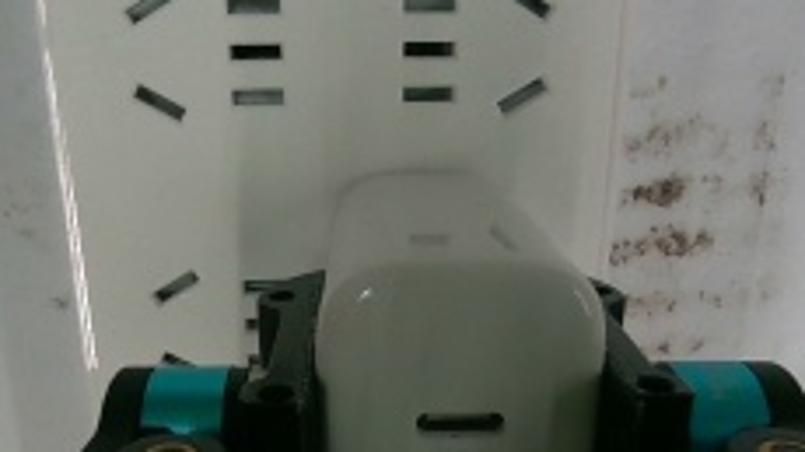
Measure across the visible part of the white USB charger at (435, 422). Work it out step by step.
Physical size: about 2.9 cm
Opposite edges: (327, 422), (593, 422)
Size in pixels = 593 - 327 = 266 px
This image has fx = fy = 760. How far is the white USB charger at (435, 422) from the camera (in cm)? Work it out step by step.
Depth = focal length * physical size / size in pixels = 760 * 2.9 / 266 = 8.3 cm
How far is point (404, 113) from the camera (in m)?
0.11
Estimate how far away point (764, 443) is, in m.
0.07
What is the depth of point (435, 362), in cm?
7.9
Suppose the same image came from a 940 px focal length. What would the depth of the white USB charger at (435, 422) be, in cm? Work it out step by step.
Depth = focal length * physical size / size in pixels = 940 * 2.9 / 266 = 10.2 cm
